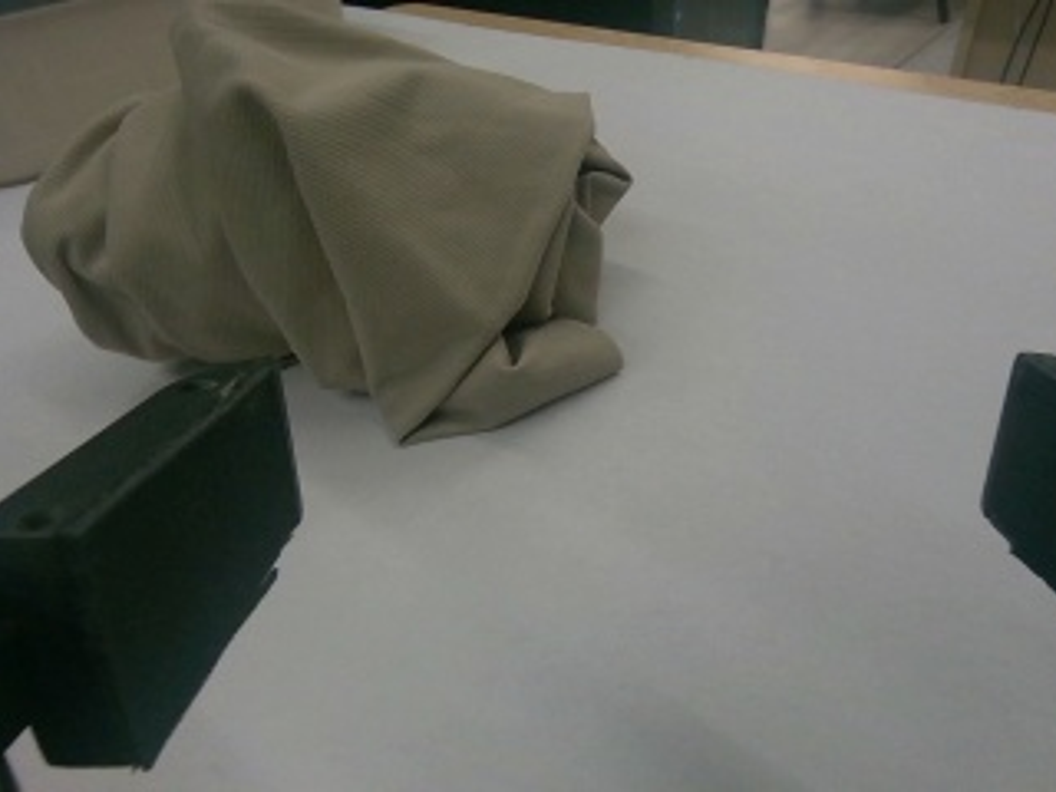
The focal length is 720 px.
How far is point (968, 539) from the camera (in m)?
0.171
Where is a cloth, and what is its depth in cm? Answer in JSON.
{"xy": [334, 206], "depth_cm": 17.6}
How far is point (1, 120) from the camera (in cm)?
35.0
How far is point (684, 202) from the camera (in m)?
0.316
